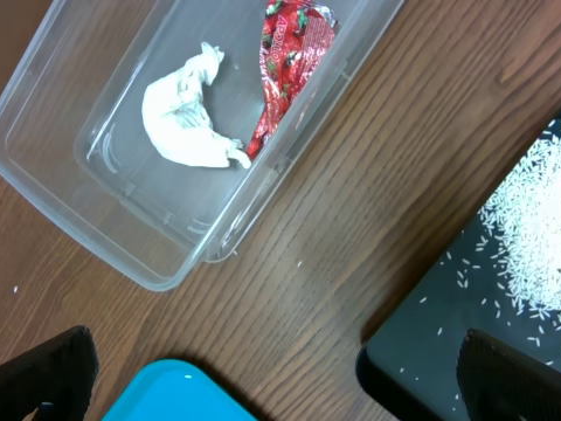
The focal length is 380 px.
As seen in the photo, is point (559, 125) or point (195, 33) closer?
point (559, 125)

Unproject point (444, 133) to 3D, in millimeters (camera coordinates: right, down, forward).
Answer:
(135, -63, 313)

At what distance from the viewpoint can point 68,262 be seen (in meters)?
0.374

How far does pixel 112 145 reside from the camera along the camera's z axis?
0.354 m

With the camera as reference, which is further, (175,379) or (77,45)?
(175,379)

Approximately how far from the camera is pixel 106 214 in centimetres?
35.0

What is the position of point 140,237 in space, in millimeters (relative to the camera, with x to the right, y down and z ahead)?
(-131, 26, 354)

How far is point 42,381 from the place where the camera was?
74 mm

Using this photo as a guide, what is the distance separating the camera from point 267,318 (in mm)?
339

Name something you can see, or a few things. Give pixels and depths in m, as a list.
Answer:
- red wrapper [284,59]: 0.297 m
- crumpled white tissue [188,117]: 0.310 m

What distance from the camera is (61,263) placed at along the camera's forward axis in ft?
1.231

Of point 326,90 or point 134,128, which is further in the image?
point 134,128

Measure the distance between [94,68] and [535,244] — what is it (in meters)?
0.396

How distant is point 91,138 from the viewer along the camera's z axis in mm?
352

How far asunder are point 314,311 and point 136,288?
0.172 metres

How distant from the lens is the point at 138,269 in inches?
9.81

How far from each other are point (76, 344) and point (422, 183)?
28.8 centimetres

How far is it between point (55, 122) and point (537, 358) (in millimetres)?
433
